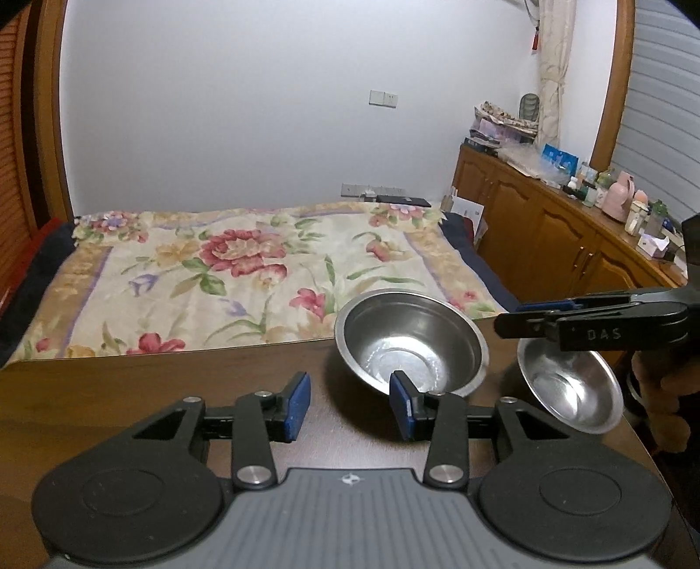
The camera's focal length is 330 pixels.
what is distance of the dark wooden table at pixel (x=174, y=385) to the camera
The camera is 23.9 centimetres from the dark wooden table at pixel (x=174, y=385).
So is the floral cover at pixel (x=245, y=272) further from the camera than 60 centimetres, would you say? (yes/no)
yes
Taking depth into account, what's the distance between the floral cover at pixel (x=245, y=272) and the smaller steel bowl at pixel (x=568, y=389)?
77.3 centimetres or so.
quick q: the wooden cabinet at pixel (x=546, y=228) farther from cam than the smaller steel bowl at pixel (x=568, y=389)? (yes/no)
yes
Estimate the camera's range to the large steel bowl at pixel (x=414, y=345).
30.0 centimetres, roughly.
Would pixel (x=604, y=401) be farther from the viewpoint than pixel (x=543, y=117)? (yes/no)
no
